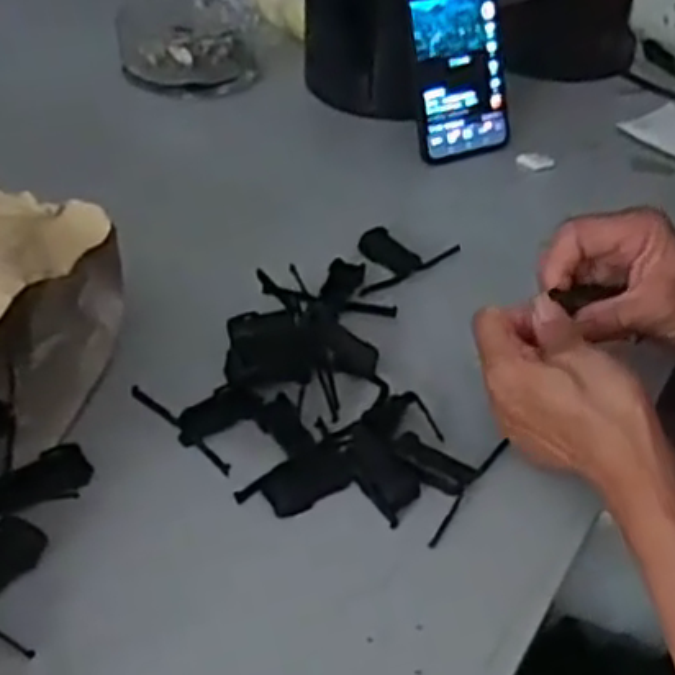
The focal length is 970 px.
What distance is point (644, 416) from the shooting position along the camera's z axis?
432 mm

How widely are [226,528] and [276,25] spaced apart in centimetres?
59.2

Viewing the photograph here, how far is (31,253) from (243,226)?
41.2 cm

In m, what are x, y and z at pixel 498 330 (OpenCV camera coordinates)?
(0.082, -0.004, 0.491)

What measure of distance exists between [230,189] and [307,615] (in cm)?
53.2

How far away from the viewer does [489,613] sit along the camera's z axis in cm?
43.9

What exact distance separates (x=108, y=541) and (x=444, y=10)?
469 mm

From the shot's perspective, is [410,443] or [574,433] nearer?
[574,433]

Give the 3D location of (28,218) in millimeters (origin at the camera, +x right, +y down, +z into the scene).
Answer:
(-161, -61, 529)

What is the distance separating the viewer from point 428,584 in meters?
0.45

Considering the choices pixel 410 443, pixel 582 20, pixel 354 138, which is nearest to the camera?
pixel 410 443

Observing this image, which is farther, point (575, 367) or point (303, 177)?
point (303, 177)

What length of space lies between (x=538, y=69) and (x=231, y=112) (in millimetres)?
367

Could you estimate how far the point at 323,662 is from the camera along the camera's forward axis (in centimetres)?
42.0

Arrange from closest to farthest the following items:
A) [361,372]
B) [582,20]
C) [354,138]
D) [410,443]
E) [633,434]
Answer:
1. [633,434]
2. [410,443]
3. [361,372]
4. [354,138]
5. [582,20]

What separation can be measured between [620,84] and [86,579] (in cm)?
64.3

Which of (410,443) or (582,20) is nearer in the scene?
(410,443)

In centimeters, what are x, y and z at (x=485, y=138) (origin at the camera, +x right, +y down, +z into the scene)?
(11.7, -15.6, 77.4)

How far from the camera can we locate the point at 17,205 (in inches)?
21.28

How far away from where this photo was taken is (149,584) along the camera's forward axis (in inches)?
17.85

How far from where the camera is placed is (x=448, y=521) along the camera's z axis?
0.48 meters

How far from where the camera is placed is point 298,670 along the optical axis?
1.364 feet

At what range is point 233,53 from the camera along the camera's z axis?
0.84 meters
